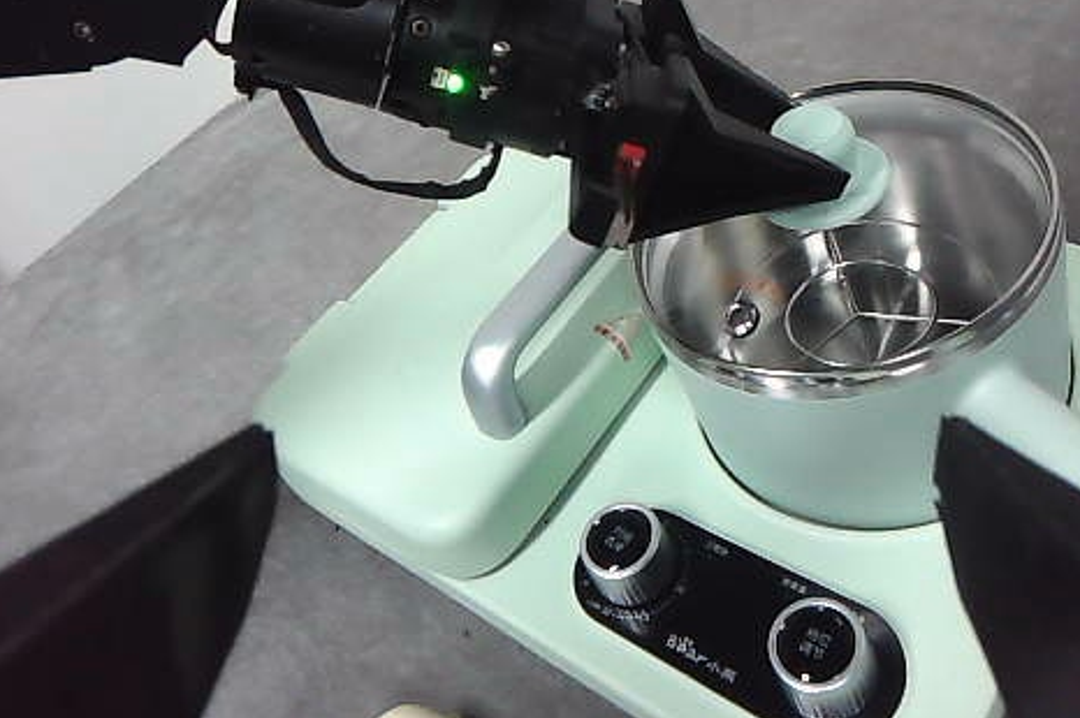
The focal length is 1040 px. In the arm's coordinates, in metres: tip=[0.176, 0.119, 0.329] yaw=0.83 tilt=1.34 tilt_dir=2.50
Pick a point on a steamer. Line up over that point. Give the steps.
Steamer: at (865, 429)
Where the gripper would land: below the image
Error right in the image ~ 0.021 m
Error up in the image ~ 0.156 m
Image right, in the arm's axes = (cos(yaw), sin(yaw)) = (cos(0.83), sin(0.83)) = (0.675, 0.738)
Image up, in the arm's axes = (-sin(yaw), cos(yaw)) = (-0.738, 0.675)
Move = error right * image right + error up * image up = 0.021 * (0.675, 0.738) + 0.156 * (-0.738, 0.675) = (-0.101, 0.121) m
Target = tip + move = (0.176, 0.119) + (-0.101, 0.121) = (0.075, 0.240) m
Distance to move = sqrt((-0.101)**2 + 0.121**2) = 0.158 m
Lined up before moving (within 0.02 m)? 0.158 >= 0.02, so no
